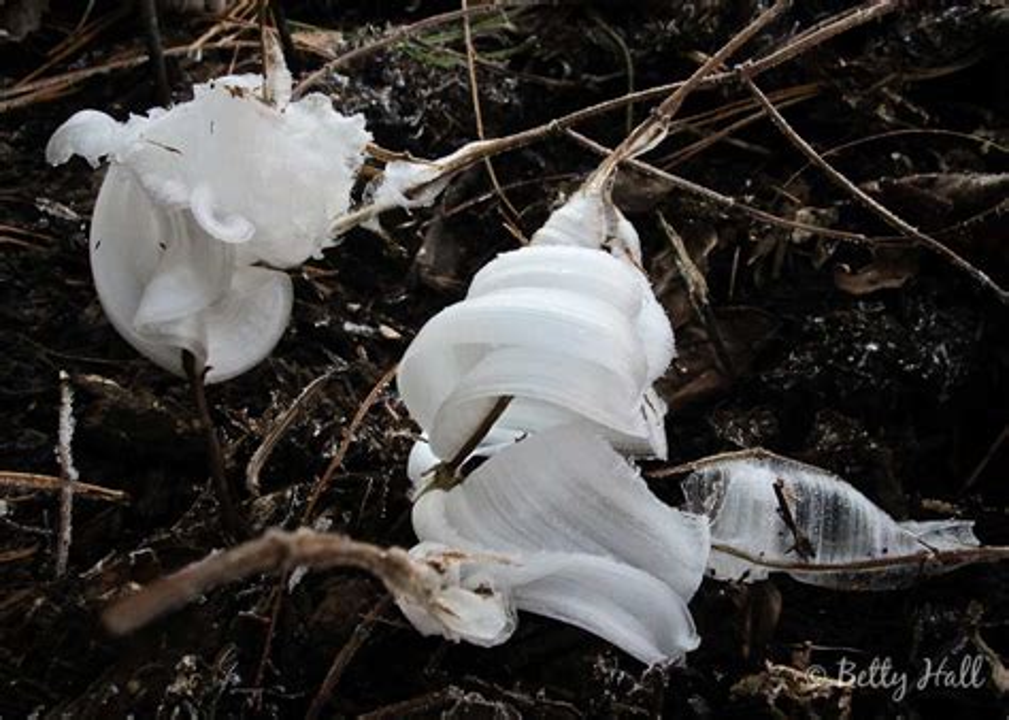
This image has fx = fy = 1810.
Give me the width of the ice ribbon with folds near [213, 214], please.
A. 2.6 centimetres
B. 4.0 centimetres
C. 9.7 centimetres
D. 6.3 centimetres
D
What's the distance between the twig near [265, 563] and the ice ribbon with folds near [213, 214]?
A. 26.4 centimetres
B. 55.4 centimetres
C. 116.3 centimetres
D. 12.6 centimetres
D
To pick up the twig near [265, 563], how wide is it across (cm)?
0.6 centimetres
Could you check which is nearer to the camera, the twig near [265, 563] or the ice ribbon with folds near [213, 214]?
A. the ice ribbon with folds
B. the twig
B
